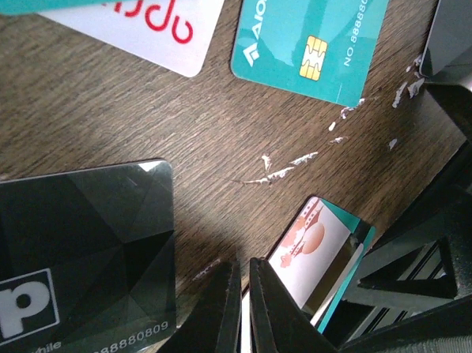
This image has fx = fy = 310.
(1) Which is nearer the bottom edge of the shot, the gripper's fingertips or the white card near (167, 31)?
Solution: the gripper's fingertips
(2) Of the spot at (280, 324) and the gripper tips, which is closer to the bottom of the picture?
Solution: the spot at (280, 324)
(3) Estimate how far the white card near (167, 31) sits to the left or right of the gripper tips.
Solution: 0.6 in left
